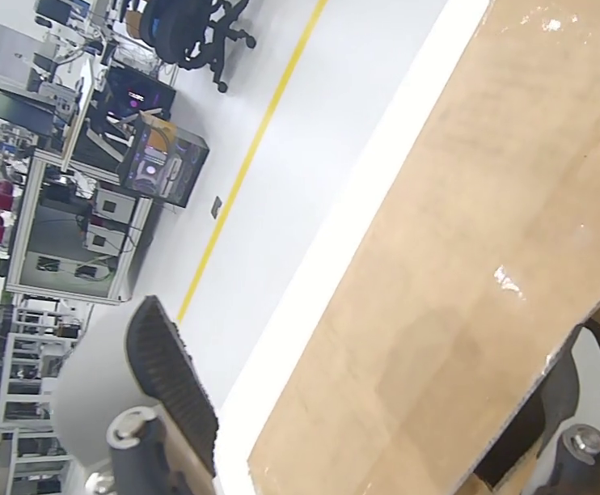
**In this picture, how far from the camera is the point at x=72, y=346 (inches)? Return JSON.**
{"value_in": 198.0}

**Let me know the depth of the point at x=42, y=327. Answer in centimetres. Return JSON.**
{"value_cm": 526.1}

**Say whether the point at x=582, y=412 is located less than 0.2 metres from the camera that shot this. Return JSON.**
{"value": true}

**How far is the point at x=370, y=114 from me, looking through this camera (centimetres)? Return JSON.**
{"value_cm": 151.9}

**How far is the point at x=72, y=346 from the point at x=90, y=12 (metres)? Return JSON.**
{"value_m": 3.789}

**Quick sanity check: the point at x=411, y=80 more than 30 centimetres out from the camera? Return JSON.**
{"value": true}

